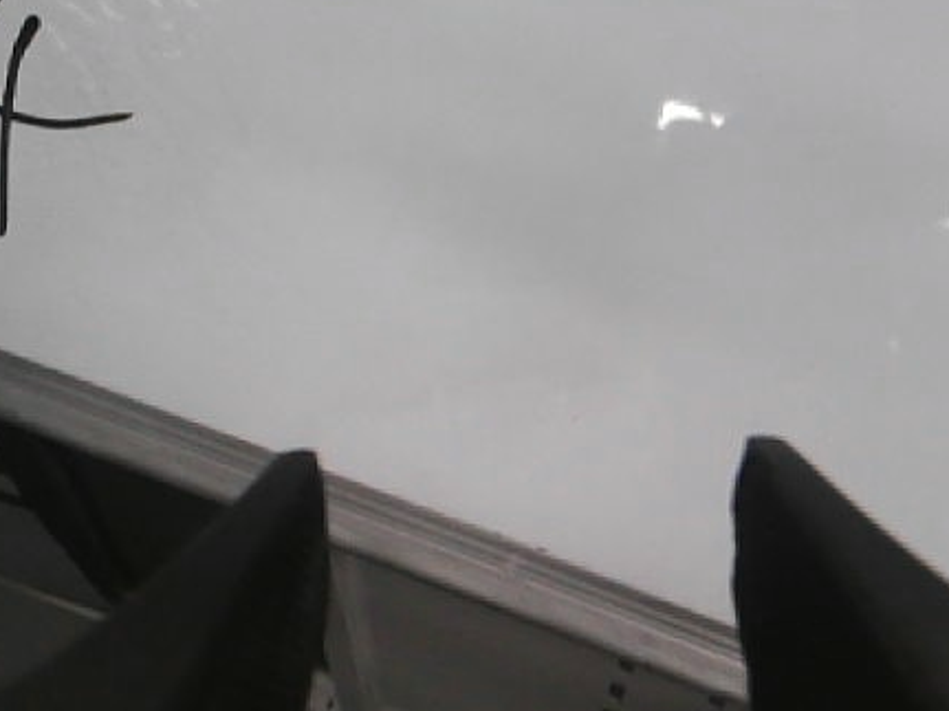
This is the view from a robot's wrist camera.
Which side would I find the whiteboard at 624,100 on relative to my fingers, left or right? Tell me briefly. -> With respect to the fingers, the whiteboard at 624,100 is located on the right.
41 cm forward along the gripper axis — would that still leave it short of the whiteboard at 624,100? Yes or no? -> No
